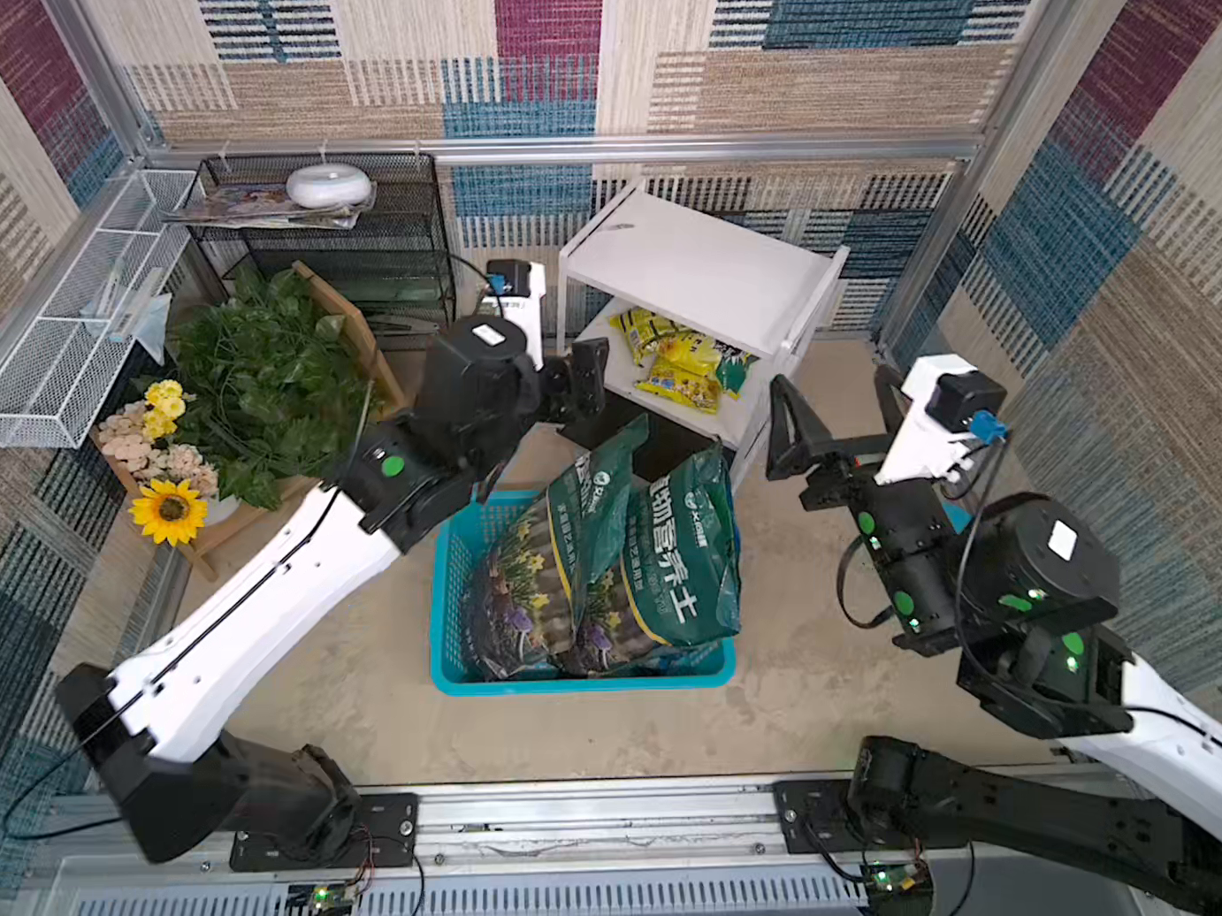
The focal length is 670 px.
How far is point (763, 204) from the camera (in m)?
1.065
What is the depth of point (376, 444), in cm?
47.3
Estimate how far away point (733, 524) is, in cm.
73.4
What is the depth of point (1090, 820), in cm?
54.3
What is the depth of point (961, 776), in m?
0.625
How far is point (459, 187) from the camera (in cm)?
102.6
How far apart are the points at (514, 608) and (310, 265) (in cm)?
52.8
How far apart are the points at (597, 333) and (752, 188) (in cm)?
33.7
